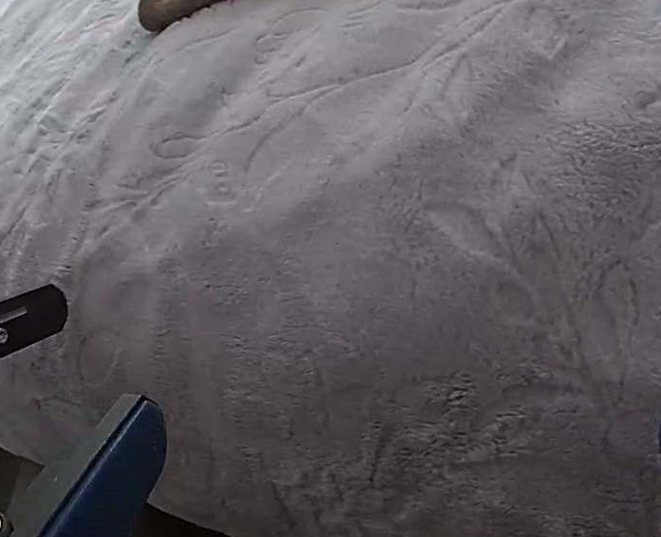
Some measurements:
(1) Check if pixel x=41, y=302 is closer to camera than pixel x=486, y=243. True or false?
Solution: False.
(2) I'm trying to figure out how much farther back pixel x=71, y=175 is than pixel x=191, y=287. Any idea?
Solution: Approx. 7.0 cm.
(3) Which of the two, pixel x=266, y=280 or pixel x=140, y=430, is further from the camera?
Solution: Pixel x=266, y=280.
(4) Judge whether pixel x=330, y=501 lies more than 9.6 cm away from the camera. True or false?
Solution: True.
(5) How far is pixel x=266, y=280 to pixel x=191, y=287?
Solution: Approx. 2.6 cm.
